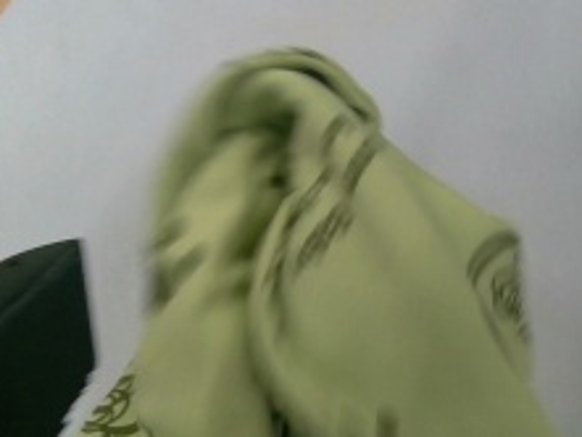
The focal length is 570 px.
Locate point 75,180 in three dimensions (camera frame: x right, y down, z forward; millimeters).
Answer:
(-93, -16, 252)

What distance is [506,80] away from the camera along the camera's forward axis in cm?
26.2

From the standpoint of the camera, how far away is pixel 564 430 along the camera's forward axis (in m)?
0.191

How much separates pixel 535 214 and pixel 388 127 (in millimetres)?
73

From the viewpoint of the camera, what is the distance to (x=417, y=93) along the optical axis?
262 millimetres

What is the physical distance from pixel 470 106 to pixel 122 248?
163 millimetres

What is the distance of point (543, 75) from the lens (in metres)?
0.262

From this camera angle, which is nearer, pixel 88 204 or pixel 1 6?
pixel 88 204

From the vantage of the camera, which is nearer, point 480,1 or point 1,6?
point 480,1

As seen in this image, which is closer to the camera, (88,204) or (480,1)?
(88,204)

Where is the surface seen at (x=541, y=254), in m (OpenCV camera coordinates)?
(0.099, 0.014, 0.222)

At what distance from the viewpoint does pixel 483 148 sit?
24.6 centimetres

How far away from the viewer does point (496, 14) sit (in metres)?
0.280

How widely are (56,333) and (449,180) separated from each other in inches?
7.54

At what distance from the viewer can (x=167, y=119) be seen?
0.864ft

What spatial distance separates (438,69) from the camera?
0.876 ft

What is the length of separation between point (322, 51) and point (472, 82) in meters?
0.071
